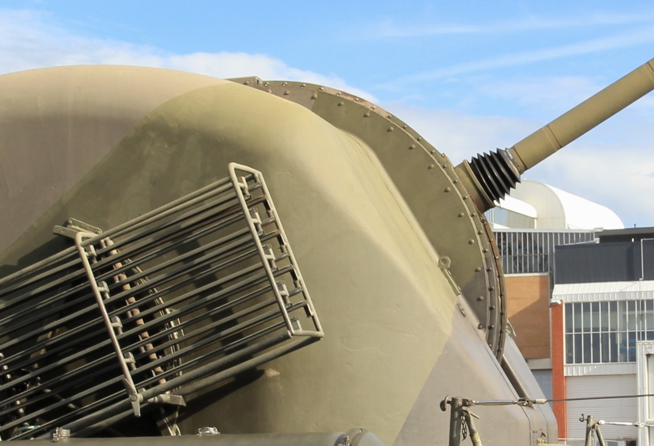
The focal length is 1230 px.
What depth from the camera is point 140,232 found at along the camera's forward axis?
838 centimetres

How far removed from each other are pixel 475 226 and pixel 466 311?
2.47 feet

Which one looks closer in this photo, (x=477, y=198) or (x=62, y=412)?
(x=62, y=412)

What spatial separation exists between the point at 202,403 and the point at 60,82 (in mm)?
2550

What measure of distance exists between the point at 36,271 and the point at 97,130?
1090 mm

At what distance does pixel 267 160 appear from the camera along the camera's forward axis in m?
8.56

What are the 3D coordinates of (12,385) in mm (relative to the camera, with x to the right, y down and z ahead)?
(-2074, 1076, 8317)

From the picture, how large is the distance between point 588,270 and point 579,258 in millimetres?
879

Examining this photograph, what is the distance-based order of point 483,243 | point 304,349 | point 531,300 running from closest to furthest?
point 304,349 → point 483,243 → point 531,300

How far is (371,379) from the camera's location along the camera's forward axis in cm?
848

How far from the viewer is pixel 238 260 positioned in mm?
8198

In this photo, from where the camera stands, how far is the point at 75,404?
847 centimetres

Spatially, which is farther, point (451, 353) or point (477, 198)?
point (477, 198)

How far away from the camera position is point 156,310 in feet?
27.1

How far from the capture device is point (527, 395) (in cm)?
1140

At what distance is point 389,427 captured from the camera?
8499mm

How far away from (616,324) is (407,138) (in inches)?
1912

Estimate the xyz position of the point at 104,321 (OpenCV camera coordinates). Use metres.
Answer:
(-1.45, 0.65, 8.19)

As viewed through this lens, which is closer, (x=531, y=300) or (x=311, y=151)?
(x=311, y=151)

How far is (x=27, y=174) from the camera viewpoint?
895cm

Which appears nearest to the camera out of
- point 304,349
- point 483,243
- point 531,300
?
point 304,349

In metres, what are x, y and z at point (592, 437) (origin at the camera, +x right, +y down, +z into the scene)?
(2.75, 2.23, 12.59)

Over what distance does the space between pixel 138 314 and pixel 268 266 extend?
38.6 inches
